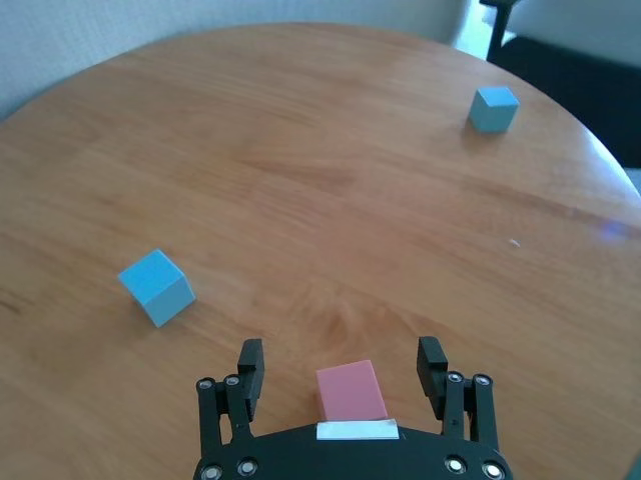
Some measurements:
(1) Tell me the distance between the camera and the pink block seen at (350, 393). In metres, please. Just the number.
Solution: 0.20
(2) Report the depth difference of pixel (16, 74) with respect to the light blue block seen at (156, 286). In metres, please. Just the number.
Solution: 0.17
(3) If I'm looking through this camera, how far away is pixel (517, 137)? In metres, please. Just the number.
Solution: 0.38
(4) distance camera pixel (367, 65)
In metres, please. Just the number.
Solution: 0.46
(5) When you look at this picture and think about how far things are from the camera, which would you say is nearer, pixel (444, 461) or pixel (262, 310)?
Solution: pixel (444, 461)
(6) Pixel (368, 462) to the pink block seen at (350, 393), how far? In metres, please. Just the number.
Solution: 0.10
